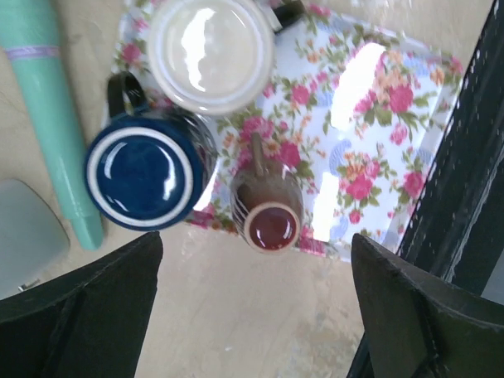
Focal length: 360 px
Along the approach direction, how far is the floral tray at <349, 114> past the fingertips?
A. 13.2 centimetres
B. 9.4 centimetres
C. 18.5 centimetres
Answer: C
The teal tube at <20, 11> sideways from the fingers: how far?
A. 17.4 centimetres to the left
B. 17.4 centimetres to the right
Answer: A
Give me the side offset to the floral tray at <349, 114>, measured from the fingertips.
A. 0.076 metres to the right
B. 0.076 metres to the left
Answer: A
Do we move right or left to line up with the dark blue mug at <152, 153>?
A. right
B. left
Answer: B
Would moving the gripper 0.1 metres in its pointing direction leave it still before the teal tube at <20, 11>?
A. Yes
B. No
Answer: A
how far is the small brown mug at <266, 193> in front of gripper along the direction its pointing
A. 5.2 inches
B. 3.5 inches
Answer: B
